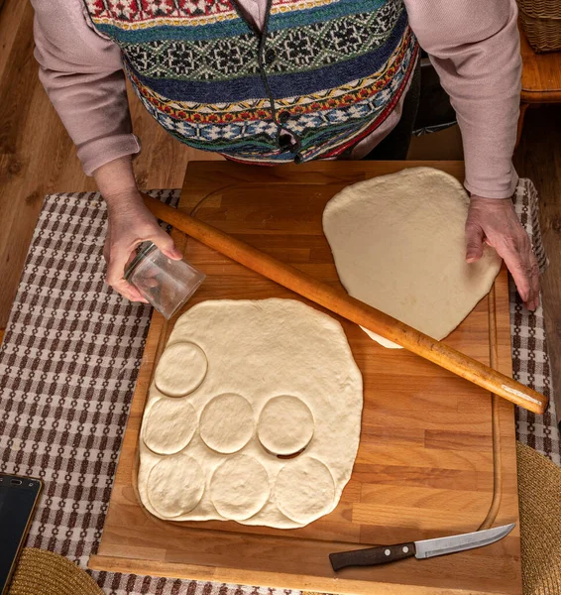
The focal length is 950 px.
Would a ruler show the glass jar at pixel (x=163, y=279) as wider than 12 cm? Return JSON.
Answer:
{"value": false}
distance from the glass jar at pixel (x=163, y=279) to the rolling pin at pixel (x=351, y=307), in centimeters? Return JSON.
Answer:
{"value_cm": 25.2}
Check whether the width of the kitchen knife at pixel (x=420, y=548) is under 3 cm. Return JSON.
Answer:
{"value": true}
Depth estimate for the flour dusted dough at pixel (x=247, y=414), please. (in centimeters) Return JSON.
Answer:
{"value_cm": 117.0}
